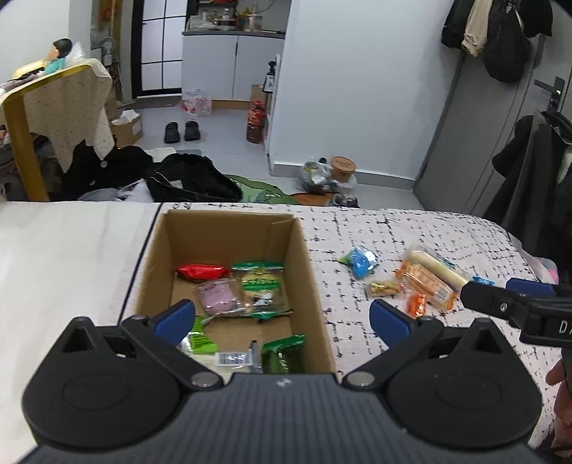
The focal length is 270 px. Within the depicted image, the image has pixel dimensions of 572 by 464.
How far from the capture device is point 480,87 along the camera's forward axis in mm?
903

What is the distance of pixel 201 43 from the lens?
1.775m

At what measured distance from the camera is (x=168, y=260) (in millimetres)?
292

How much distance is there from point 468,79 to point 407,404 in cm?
160.0

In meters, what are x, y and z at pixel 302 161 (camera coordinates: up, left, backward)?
(0.434, -0.110, -1.457)

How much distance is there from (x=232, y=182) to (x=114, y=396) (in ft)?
3.749

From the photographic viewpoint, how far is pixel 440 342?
0.076 meters

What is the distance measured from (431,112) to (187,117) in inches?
73.21

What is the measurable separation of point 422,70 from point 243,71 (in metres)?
1.568

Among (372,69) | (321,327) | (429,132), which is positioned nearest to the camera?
(321,327)

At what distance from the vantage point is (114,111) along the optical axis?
56.41 inches

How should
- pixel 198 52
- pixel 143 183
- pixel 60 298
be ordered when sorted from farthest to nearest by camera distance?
1. pixel 198 52
2. pixel 143 183
3. pixel 60 298

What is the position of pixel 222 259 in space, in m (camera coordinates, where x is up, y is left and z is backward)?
(-0.026, 0.076, -0.326)

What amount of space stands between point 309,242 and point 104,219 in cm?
35.4

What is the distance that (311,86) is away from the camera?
1.174 m

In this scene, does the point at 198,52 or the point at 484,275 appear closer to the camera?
the point at 484,275

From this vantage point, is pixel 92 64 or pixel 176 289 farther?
pixel 92 64

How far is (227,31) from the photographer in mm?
1734

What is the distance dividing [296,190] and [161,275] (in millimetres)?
1155

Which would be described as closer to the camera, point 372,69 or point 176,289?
point 176,289

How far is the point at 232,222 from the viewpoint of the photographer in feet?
0.966

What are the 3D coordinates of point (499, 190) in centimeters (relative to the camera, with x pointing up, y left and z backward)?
(15.3, -69.5, -63.1)

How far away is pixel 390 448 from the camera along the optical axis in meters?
0.036
